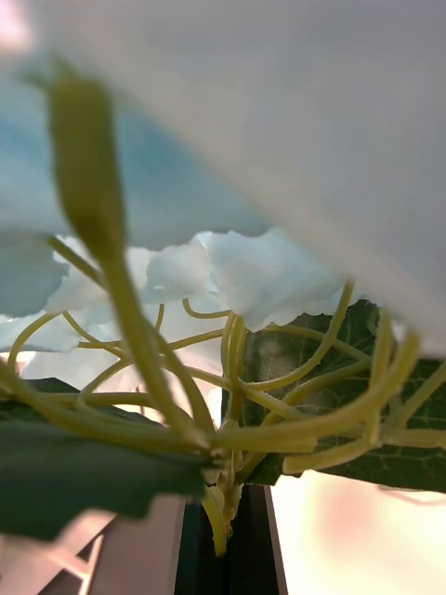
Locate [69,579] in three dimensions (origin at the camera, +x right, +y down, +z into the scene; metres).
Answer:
(-1.069, 2.016, 2.591)

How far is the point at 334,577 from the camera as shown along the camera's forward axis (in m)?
0.424

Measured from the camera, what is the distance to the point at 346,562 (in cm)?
42.5

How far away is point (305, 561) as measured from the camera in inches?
18.35

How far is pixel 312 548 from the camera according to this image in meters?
0.472

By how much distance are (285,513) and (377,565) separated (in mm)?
171

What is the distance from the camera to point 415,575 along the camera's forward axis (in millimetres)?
363

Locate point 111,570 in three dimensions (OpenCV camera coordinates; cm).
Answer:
(-67.8, 172.0, 228.6)

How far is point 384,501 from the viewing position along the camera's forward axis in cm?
44.1

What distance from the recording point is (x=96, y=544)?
2.716m

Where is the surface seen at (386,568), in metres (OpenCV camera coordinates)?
(0.180, 0.288, 0.386)

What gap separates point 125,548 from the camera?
234.9cm

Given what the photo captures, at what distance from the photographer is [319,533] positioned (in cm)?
48.1

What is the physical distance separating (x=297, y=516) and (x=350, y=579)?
0.125 m
